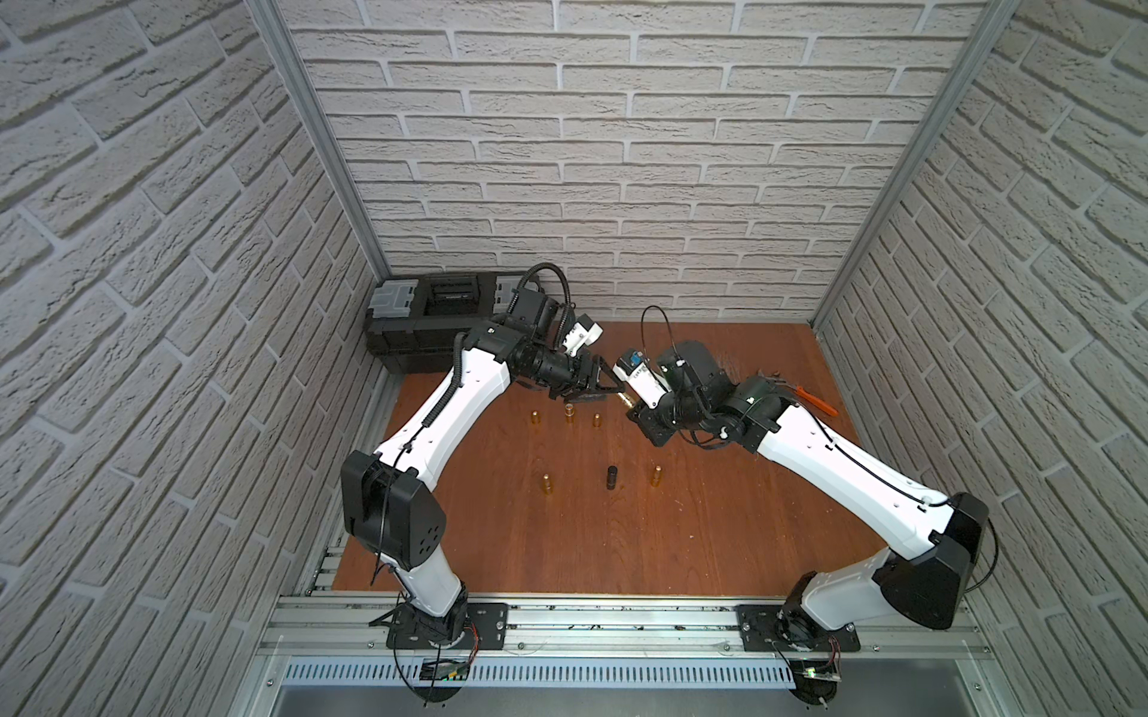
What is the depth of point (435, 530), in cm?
49.1
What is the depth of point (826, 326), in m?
1.249
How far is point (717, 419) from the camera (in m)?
0.522
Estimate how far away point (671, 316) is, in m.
1.266
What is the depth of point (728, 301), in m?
1.224
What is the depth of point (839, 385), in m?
1.160
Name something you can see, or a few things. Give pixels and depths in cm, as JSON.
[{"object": "black grey toolbox", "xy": [431, 312], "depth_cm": 102.8}, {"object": "orange handled pliers", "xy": [815, 400], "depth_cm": 105.5}]
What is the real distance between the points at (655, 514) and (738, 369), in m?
0.456
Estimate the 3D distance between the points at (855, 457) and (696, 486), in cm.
49.7
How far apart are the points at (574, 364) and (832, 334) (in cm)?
88.3
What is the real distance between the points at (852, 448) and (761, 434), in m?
0.096
